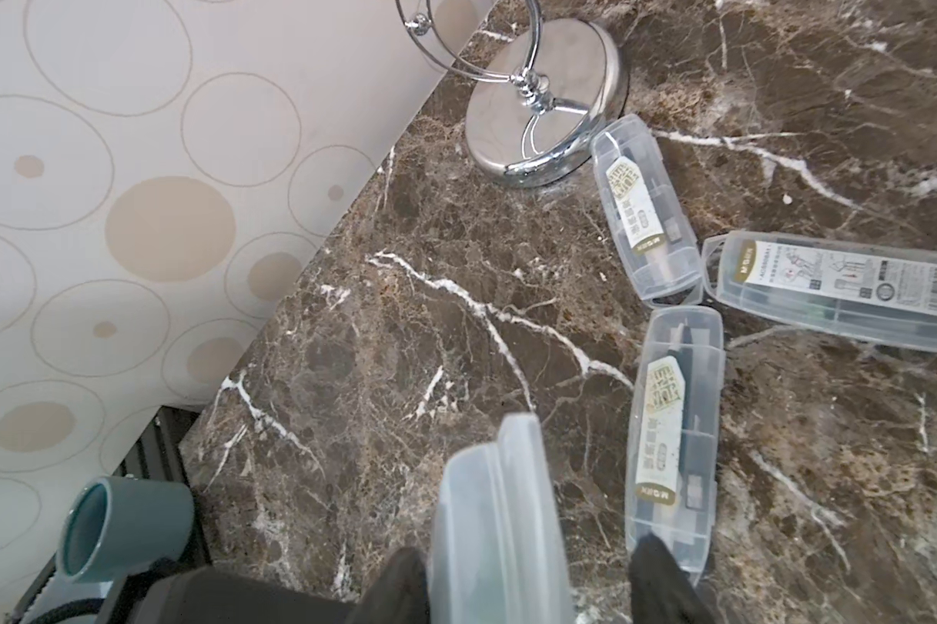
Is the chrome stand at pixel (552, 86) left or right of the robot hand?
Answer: right
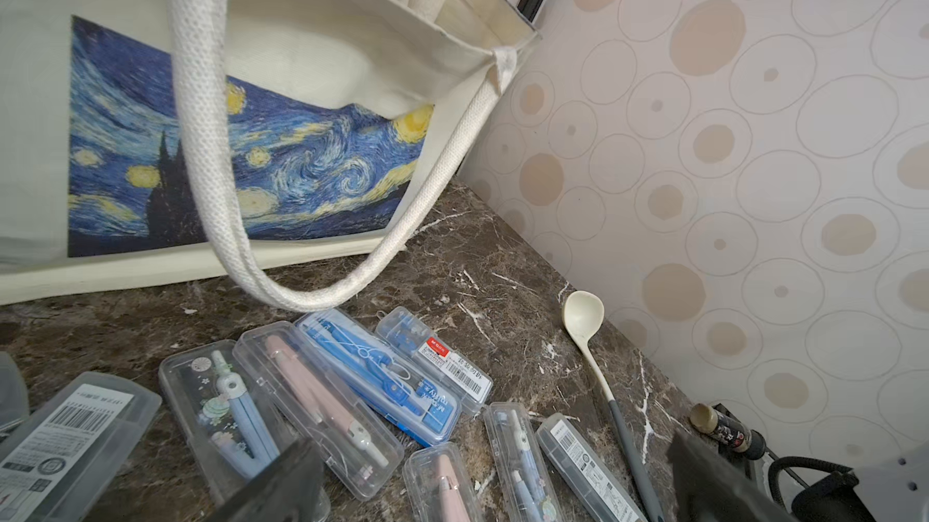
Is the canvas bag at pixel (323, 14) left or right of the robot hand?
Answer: left
